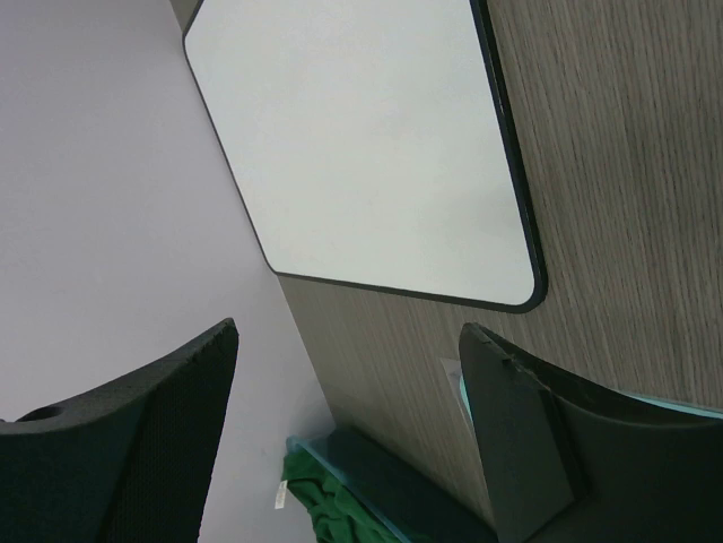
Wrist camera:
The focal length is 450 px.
Give me the range from the camera to the surface at x=571, y=214.
[1] 0.747 m
[2] 0.396 m
[3] 0.209 m
[4] 1.412 m
Answer: 3
Guess how far the surface at x=206, y=386 is from the lens.
[1] 0.027 m
[2] 0.116 m
[3] 0.013 m
[4] 0.056 m
Answer: 2
Distance from camera to the surface at x=312, y=488: does it exceed 1 m?
[1] No
[2] Yes
Answer: 1
In this picture, how far from the camera is the surface at x=582, y=36?
[1] 0.173 m
[2] 0.098 m
[3] 0.056 m
Answer: 1
Is it the case that the surface at x=243, y=293 is closer to the camera than the surface at x=110, y=497?
[1] No
[2] Yes
Answer: 1
Please tell me the depth of the surface at x=264, y=473 as seen from the camera.
[1] 1.204 m
[2] 2.412 m
[3] 0.601 m
[4] 0.300 m
Answer: 3
Q: distance between the surface at x=571, y=214 and the surface at x=110, y=497?
[1] 0.207 m
[2] 0.597 m
[3] 0.122 m
[4] 0.352 m
Answer: 1
